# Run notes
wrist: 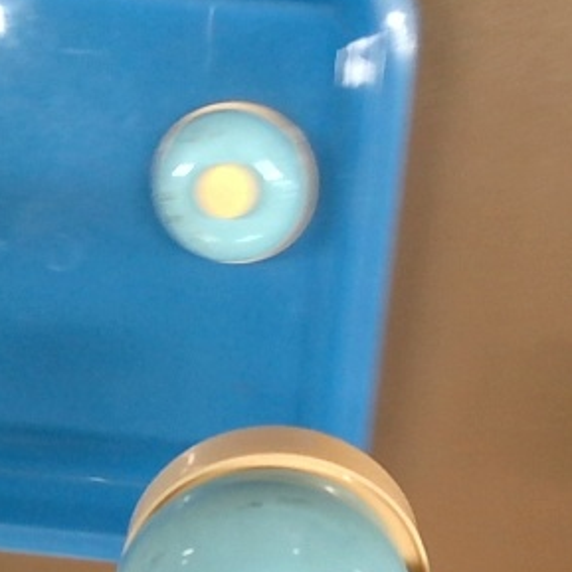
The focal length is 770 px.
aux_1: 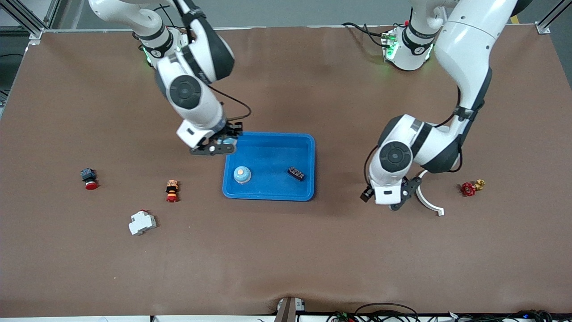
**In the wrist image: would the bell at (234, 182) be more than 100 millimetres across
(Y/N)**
N.

